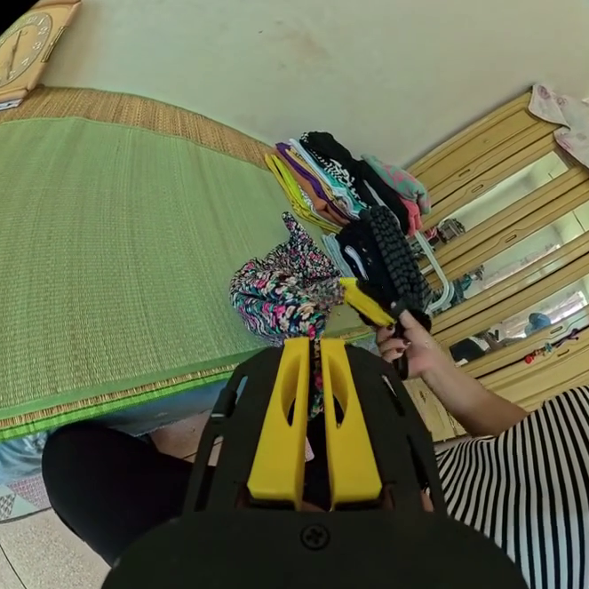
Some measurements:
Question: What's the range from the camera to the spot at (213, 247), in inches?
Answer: Looks like 20 inches.

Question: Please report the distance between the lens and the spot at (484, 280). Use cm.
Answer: The spot at (484, 280) sits about 118 centimeters away.

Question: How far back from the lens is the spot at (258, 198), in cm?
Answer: Maybe 74 centimeters.

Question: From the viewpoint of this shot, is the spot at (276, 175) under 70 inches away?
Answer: yes

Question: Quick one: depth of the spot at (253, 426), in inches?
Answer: I'd estimate 3 inches.

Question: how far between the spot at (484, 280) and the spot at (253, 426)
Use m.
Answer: That's roughly 1.56 meters.

